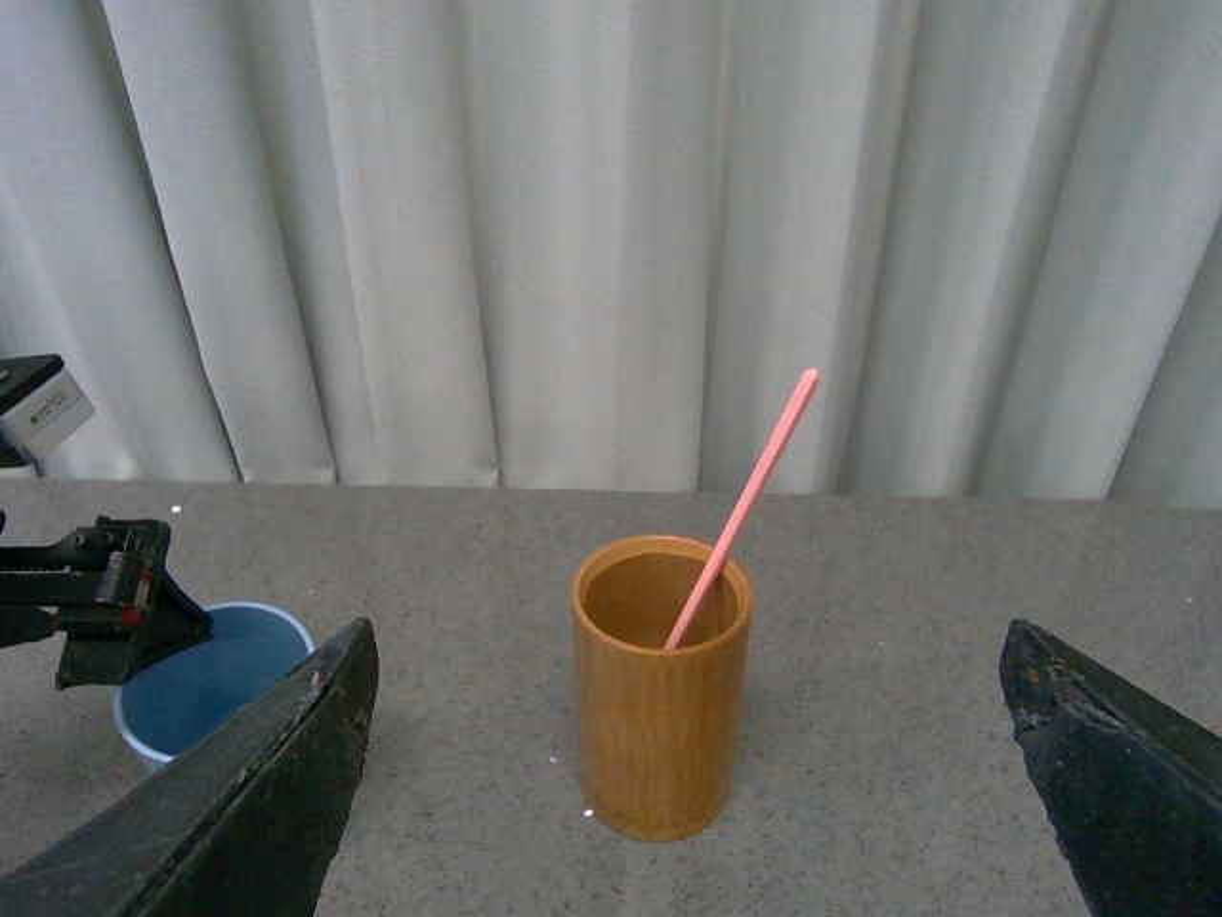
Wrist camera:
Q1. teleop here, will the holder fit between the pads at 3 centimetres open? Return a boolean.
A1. False

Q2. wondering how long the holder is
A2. 14.7 centimetres

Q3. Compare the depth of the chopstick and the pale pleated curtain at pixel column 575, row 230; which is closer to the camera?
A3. The chopstick

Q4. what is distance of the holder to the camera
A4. 31.9 centimetres

